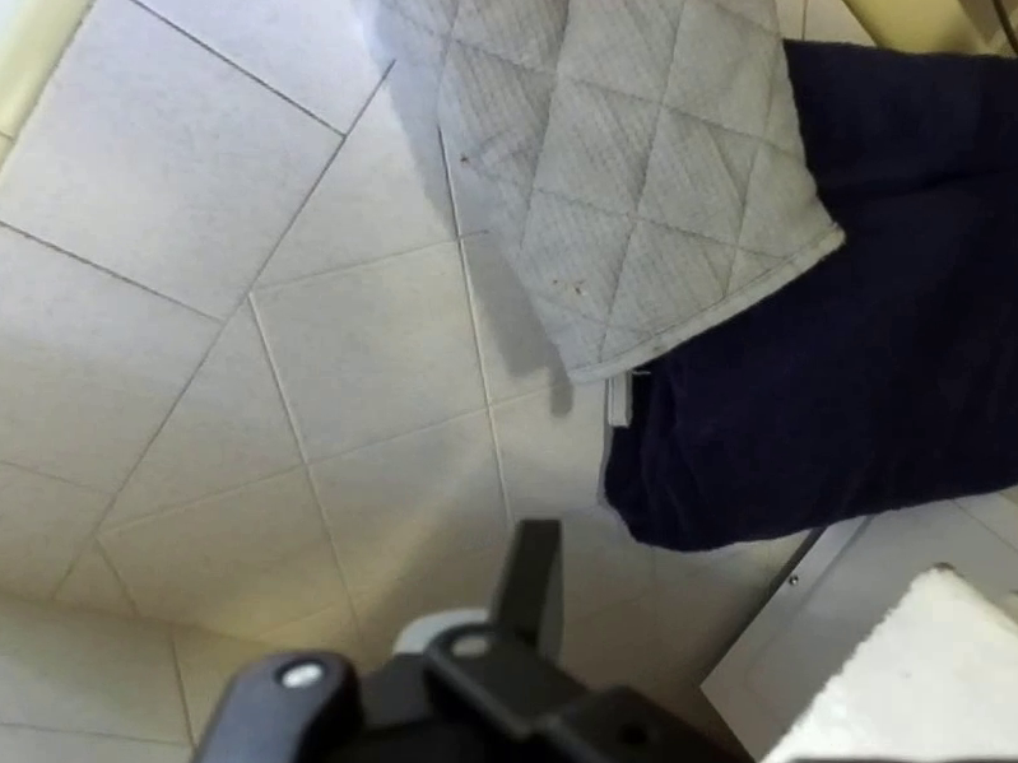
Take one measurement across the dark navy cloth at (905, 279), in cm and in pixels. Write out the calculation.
Actual span ≈ 30.3 cm
Edges: (789, 532), (1006, 60)
Span in the image = √((1006 − 789)² + (532 − 60)²) = 519 px
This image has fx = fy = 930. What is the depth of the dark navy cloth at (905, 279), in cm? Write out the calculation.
Distance = focal length × actual span ÷ span in the image = 930 × 30.3 ÷ 519 = 54.3 cm
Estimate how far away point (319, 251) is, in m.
0.457
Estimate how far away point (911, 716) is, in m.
0.212
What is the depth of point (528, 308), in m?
0.530
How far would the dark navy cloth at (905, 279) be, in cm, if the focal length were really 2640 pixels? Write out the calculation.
Distance = focal length × actual span ÷ span in the image = 2640 × 30.3 ÷ 519 = 154.1 cm
